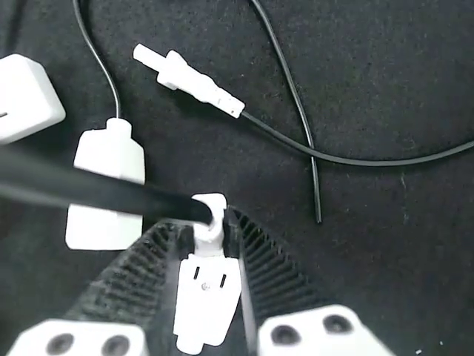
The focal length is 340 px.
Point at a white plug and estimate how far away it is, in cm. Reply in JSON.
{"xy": [32, 107], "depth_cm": 14.0}
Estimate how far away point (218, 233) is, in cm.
12.5
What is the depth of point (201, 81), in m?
0.14
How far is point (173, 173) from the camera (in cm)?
16.2
